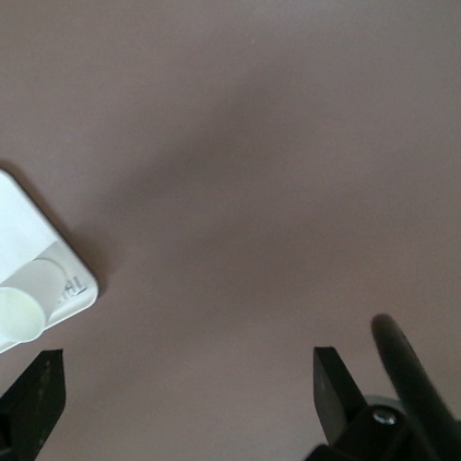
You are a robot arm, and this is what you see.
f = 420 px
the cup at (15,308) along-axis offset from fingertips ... 30.3 cm.
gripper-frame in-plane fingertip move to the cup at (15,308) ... Left 21.3 cm, down 9.8 cm.
